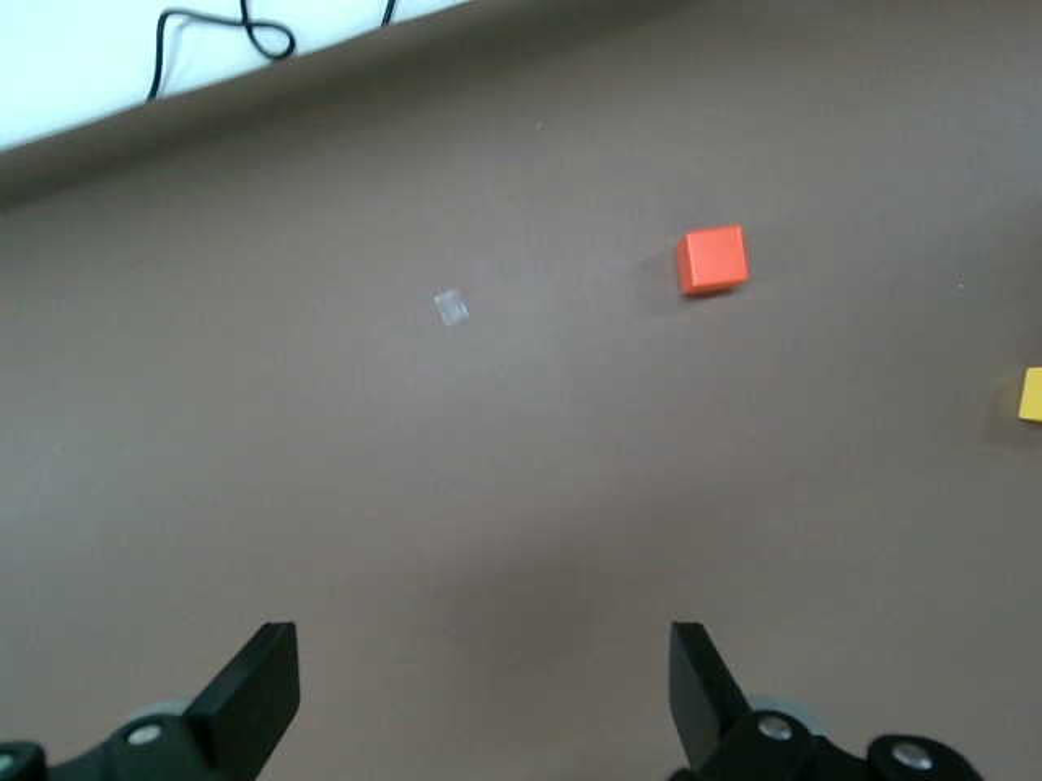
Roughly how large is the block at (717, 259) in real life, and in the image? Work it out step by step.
True span ≈ 5.9 cm
Edge pixels: (677, 265), (745, 255)
Apparent span = sqrt((745 - 677)^2 + (265 - 255)^2) = 69 px
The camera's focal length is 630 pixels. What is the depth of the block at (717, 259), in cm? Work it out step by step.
Depth = focal length * true span / apparent span = 630 * 5.9 / 69 = 53.9 cm
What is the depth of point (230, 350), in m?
0.616
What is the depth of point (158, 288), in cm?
61.7
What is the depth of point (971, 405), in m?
0.592
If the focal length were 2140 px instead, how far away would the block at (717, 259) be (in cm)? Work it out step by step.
Depth = focal length * true span / apparent span = 2140 * 5.9 / 69 = 183.0 cm
